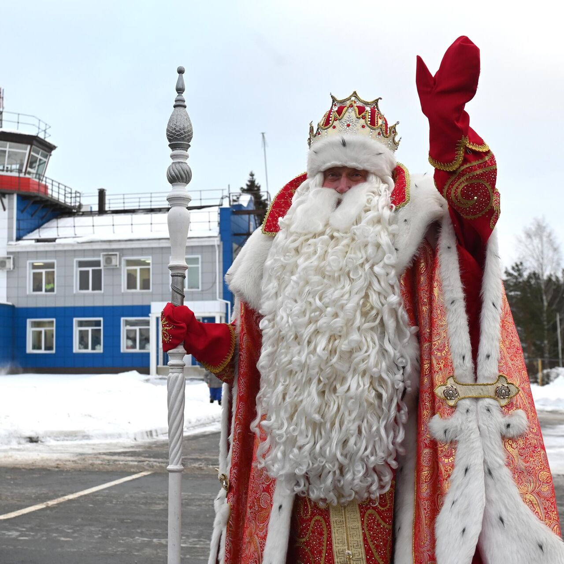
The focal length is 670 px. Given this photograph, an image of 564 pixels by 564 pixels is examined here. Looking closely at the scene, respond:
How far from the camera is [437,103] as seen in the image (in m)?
2.33

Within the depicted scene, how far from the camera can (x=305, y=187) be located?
10.1 feet

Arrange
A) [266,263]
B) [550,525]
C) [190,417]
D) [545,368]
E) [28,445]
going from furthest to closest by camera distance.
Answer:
[545,368]
[190,417]
[28,445]
[266,263]
[550,525]

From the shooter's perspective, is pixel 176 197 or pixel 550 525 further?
pixel 176 197

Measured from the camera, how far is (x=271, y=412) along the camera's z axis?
107 inches

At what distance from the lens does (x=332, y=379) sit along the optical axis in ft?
8.39

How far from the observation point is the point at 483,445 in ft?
7.55

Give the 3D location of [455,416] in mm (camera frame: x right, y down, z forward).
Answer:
(609, 470, 2357)

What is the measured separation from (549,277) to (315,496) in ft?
136

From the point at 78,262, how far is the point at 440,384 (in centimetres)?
2895

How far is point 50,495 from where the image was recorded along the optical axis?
7.45 metres

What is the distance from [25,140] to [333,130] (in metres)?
30.6

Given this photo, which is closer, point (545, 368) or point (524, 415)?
point (524, 415)

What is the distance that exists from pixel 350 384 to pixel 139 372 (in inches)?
1075

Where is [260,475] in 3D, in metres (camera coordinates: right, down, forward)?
(-0.09, 0.81, 2.82)

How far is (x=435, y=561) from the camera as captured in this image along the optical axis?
235 centimetres

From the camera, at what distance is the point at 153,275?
28891mm

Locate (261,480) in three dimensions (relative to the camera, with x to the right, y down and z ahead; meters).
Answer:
(-0.08, 0.83, 2.80)

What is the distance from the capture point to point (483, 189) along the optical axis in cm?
237

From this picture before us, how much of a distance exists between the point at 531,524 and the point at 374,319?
2.90 feet

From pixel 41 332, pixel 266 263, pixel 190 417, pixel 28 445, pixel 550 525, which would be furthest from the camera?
pixel 41 332

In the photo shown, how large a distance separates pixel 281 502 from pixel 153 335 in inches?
1032

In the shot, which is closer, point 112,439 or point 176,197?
point 176,197
